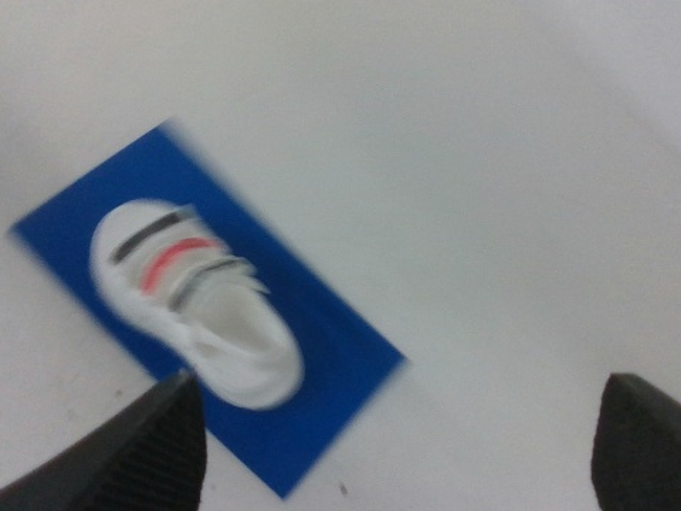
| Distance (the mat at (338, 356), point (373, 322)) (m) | 0.03 |
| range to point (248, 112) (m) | 0.42 |
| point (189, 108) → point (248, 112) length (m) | 0.04 |
